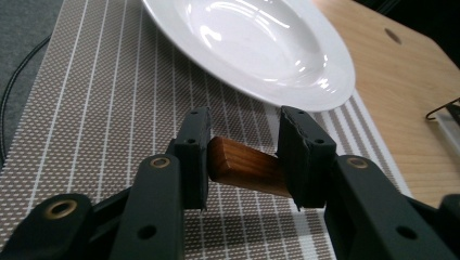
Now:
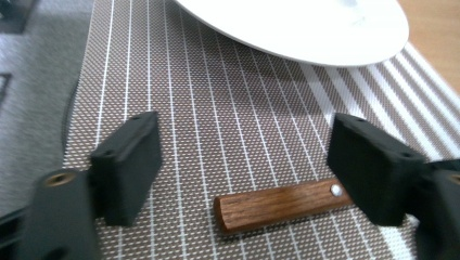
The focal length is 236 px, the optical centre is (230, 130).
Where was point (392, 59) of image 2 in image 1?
[342, 106]
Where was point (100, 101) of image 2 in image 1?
[57, 103]
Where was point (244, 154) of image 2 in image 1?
hidden
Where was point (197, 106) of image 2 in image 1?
[158, 123]
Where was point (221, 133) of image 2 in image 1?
hidden
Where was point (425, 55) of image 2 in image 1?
[367, 104]
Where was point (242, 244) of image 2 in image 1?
out of view
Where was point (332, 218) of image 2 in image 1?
[265, 245]
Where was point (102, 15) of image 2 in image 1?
[74, 11]
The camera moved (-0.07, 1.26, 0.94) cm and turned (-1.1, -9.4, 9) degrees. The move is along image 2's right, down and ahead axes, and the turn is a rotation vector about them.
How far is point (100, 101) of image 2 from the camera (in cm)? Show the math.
In image 1: (57, 103)
Lens distortion: small
Without the rotation = (57, 103) rotated by (1.1, 9.4, -9) degrees = (108, 123)
Shift in y = 123 − 101 = 22 px
Pixels from centre = 123 − 130 = -7 px
Depth = (focal length × move down − pixels from centre × move ahead) ÷ shift = (236 × 1.26 − (-7) × 0.94) ÷ 22 = (297.36 − (-6.58)) ÷ 22 = 303.94 ÷ 22 = 13.8 cm
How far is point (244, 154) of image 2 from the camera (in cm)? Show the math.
In image 1: hidden, so can't triangulate
Depth ≈ 13.2 cm
